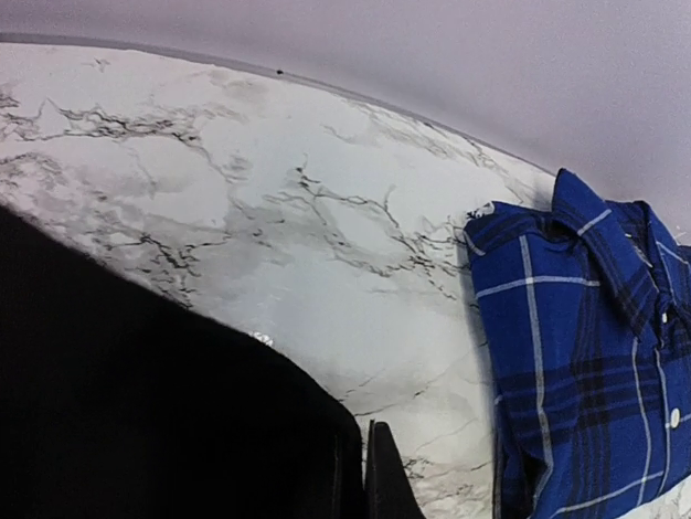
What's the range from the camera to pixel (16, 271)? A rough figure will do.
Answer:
Approximately 0.13 m.
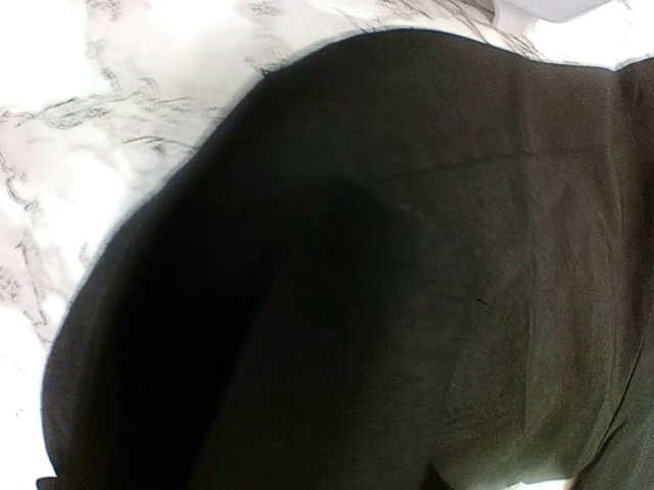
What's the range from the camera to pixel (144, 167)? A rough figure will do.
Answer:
Approximately 0.09 m.
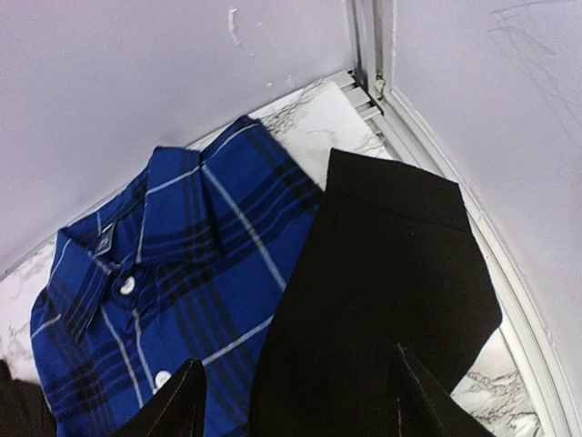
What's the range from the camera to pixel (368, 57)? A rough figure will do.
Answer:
Approximately 0.27 m.
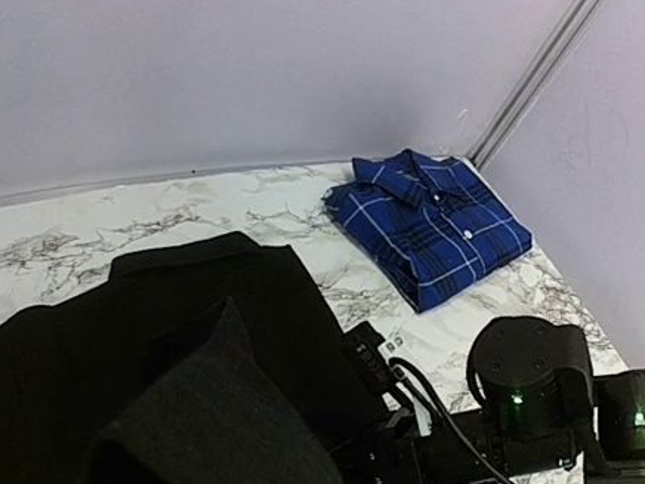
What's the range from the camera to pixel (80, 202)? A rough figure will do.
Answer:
Approximately 0.52 m.
